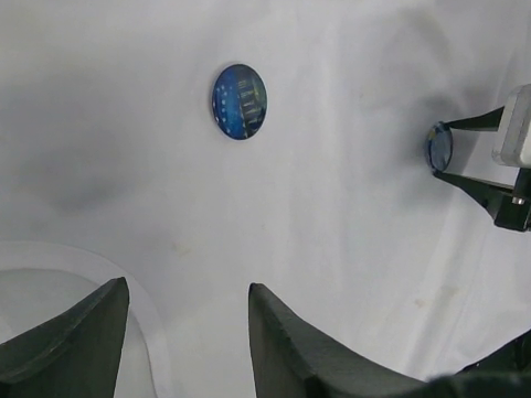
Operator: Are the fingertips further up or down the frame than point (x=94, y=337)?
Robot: Up
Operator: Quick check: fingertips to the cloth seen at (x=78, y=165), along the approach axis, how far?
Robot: 0.09 meters
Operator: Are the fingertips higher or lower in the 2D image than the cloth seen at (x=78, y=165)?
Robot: Lower
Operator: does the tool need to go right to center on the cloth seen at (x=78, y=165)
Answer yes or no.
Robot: No
